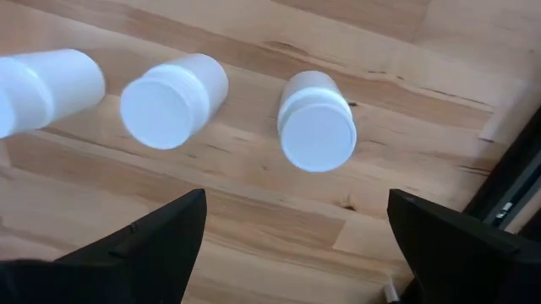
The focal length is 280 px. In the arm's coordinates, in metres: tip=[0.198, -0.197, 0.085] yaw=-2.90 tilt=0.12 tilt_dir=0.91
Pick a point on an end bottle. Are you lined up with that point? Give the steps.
End bottle: at (317, 131)
Spot straight below the gripper: (302, 166)
Gap right in the image: about 0.007 m
Gap up in the image: about 0.019 m
Image right, in the arm's axes = (cos(yaw), sin(yaw)) = (cos(-2.90), sin(-2.90)) = (-0.971, -0.239)
Image up, in the arm's axes = (-sin(yaw), cos(yaw)) = (0.239, -0.971)
Move = gap right * image right + gap up * image up = 0.007 * (-0.971, -0.239) + 0.019 * (0.239, -0.971) = (-0.002, -0.020) m
New position = tip + move = (0.198, -0.197) + (-0.002, -0.020) = (0.196, -0.217) m
Length of the move = sqrt((-0.002)^2 + (-0.020)^2) = 0.02010 m
Lined up (within 0.02 m)? 0.02010 >= 0.02, so no
